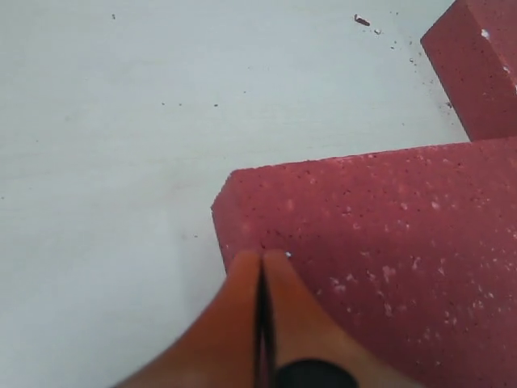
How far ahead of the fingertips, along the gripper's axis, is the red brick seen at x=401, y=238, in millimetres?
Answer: About 53 millimetres, forward only.
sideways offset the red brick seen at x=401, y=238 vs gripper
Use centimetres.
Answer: Estimate: 6.1 centimetres right.
